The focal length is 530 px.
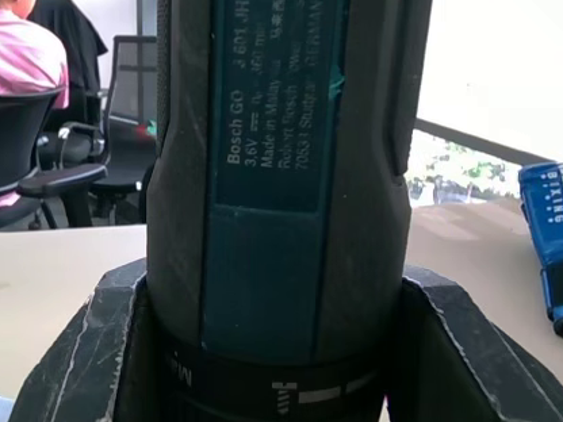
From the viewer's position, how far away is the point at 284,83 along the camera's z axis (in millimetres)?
62

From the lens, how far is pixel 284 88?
0.202 feet

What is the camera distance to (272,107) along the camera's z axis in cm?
6.2

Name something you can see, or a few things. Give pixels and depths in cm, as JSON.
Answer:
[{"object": "long dark cylinder", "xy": [284, 164], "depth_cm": 6.4}]

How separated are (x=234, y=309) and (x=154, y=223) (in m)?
0.016

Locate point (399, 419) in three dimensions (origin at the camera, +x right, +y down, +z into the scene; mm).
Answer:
(17, 31, 80)

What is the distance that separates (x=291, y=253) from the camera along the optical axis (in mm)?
66

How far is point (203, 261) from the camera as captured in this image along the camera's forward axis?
68 millimetres

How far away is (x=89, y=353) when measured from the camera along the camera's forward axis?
2.46 inches

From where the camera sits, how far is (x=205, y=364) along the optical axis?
0.072 metres

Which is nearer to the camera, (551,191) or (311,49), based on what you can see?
(311,49)

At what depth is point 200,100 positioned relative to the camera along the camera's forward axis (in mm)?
63

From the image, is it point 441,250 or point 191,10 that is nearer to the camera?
point 191,10

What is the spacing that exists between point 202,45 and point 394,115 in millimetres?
24

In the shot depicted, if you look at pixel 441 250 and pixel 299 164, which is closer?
pixel 299 164

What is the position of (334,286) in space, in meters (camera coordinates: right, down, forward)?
(0.007, 0.009, 0.068)

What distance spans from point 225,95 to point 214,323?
0.096 ft
